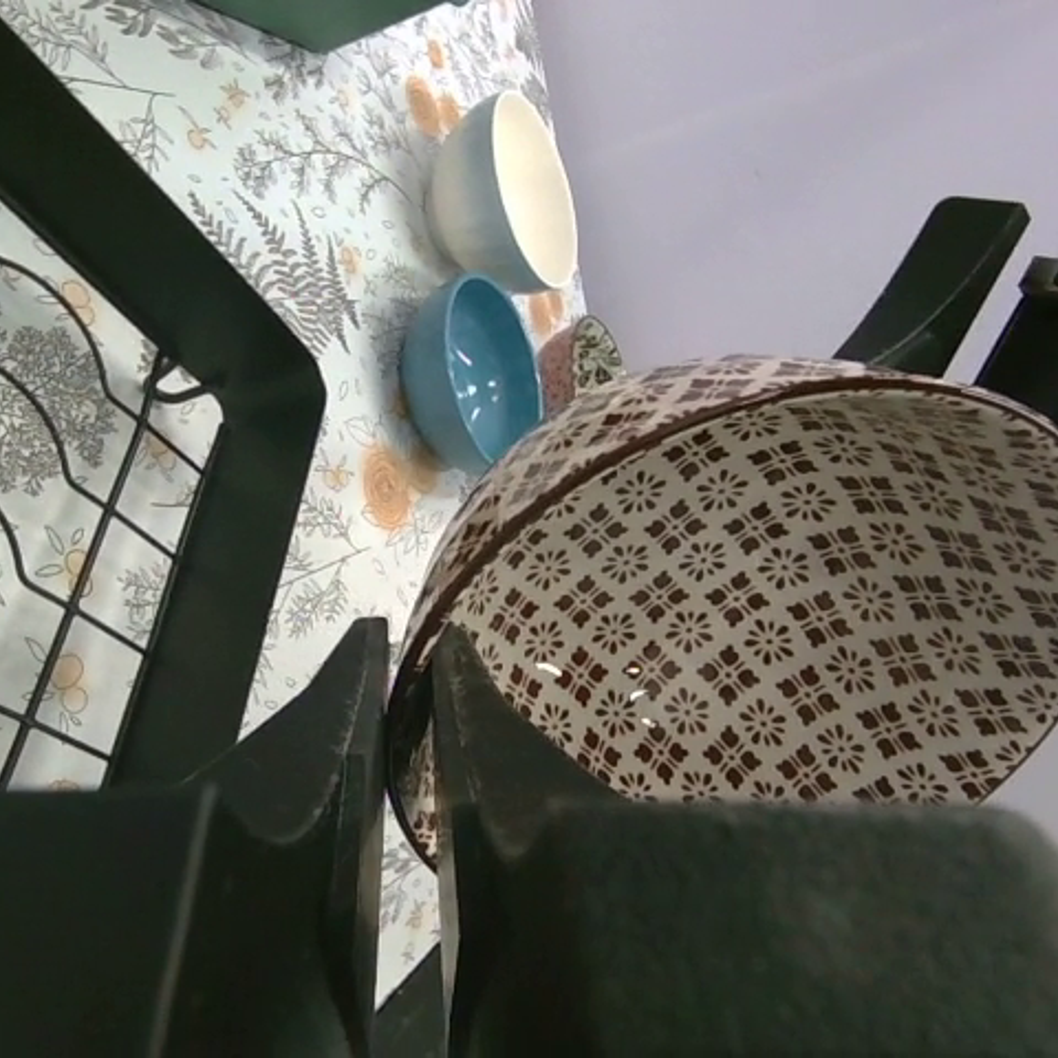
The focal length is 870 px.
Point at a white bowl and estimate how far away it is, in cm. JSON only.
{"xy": [499, 197], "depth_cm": 47.7}
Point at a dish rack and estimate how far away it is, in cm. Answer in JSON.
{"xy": [219, 353], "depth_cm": 30.8}
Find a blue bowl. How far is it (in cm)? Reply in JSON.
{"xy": [468, 353], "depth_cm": 52.4}
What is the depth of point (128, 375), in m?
0.32
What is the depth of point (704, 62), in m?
0.72
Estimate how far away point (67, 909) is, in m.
0.03
